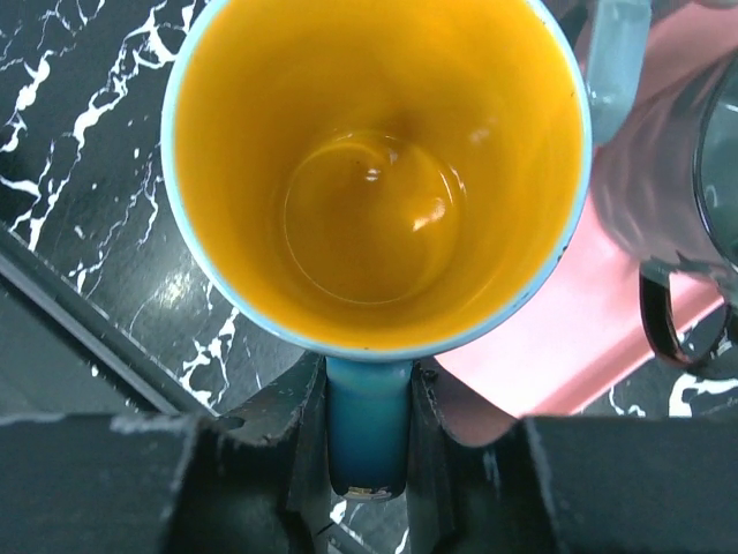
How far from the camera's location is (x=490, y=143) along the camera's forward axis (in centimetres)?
12.0

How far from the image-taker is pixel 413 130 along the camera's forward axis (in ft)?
0.47

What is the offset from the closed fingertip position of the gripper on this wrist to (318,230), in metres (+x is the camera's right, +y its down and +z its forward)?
(-0.017, -0.037, 0.004)

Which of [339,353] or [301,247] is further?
[301,247]

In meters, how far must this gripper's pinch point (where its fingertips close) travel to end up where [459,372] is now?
0.10

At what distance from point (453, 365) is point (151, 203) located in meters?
0.18

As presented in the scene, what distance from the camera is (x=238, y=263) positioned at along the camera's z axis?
0.10 metres

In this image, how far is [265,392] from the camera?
3.66 inches

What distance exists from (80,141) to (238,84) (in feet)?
0.61

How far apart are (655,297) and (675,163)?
8.0cm

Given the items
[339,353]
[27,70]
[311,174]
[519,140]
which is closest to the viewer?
[339,353]

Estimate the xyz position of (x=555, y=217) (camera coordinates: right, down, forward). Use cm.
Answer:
(3.7, -1.3, 9.1)

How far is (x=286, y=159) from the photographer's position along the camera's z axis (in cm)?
14.1

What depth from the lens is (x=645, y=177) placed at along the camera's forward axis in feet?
0.51

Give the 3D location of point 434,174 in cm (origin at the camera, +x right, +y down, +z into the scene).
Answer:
(2.0, -3.6, 15.0)

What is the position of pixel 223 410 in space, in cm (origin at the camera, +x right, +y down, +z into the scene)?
(-8.4, 7.1, 25.0)

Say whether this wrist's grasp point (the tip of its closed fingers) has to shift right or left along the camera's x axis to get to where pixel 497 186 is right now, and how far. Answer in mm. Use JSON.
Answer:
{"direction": "right", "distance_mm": 35}

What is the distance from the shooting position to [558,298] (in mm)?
225

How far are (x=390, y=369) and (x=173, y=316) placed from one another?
0.18 metres

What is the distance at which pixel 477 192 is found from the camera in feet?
0.45

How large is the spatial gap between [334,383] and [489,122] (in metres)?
0.08

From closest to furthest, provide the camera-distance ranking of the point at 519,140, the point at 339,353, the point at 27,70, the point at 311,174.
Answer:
1. the point at 339,353
2. the point at 519,140
3. the point at 311,174
4. the point at 27,70

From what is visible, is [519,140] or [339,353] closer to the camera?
[339,353]

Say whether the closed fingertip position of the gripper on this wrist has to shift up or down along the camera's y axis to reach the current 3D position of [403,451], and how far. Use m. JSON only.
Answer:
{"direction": "down", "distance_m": 0.023}

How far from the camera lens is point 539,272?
8.6 cm

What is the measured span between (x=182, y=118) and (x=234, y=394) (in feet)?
0.62

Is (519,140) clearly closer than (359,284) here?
Yes
